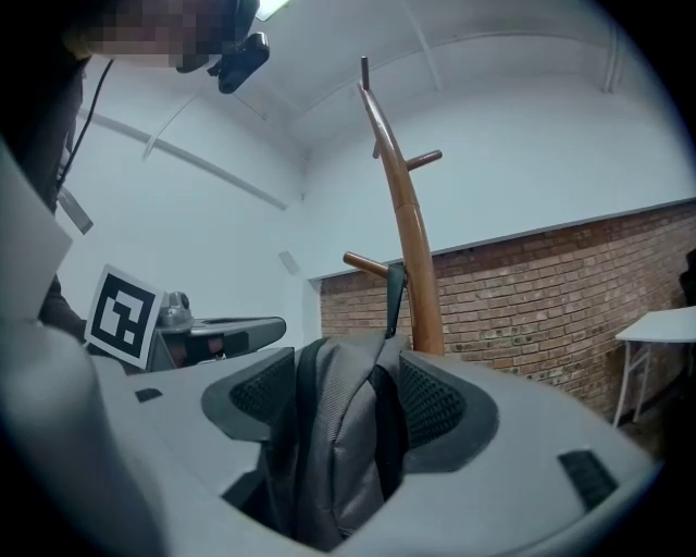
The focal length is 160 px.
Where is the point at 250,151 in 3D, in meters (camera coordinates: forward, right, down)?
(1.186, -0.869, -1.128)

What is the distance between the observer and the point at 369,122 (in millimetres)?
1364

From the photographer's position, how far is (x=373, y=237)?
116.7 centimetres

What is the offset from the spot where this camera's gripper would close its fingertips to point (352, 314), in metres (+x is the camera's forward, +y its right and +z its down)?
(1.170, 0.070, 0.272)

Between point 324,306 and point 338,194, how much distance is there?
1.03m

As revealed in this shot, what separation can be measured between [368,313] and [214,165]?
1644mm

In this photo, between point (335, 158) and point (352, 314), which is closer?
point (352, 314)

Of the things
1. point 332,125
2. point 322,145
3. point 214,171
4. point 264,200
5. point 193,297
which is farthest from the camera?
point 322,145

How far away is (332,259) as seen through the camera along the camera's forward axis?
1348mm

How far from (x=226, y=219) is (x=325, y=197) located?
2.966 ft

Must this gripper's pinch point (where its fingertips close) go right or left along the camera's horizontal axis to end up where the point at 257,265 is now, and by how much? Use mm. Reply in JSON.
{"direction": "left", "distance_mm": 684}

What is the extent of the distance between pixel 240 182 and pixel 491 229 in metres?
1.81

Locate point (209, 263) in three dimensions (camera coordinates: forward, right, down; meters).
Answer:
(0.903, -0.892, -0.067)

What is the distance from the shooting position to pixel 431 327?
0.15 m

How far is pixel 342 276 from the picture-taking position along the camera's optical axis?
1.40m

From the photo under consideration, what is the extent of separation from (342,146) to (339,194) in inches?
25.97

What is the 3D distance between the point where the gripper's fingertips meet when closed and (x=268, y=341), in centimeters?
11.0

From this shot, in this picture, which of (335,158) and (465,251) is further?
(335,158)

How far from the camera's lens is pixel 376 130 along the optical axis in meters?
0.24

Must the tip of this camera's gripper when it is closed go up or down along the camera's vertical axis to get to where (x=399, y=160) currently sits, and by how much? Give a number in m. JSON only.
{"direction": "up", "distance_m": 0.218}

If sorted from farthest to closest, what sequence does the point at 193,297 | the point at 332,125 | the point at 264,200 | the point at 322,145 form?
the point at 322,145 → the point at 332,125 → the point at 264,200 → the point at 193,297

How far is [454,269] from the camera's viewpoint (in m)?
0.92

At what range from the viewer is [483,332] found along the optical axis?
76.0cm

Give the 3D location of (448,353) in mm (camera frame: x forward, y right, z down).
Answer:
(850, 633, 484)

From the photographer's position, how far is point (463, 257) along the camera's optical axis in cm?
89.5

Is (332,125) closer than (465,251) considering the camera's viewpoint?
No

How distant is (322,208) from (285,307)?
38.46 inches
